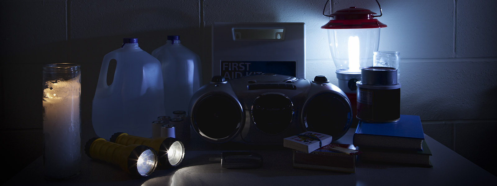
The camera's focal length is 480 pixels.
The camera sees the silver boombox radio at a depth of 110 cm.
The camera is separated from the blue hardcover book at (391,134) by 104 cm.
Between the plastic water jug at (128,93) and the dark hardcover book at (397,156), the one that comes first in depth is the dark hardcover book.
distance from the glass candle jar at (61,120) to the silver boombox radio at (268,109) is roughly 44 cm
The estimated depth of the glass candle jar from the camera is 95 cm.
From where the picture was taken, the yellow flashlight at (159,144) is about 99 cm away.
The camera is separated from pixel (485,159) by 164 cm.
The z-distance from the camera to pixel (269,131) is 111 cm.
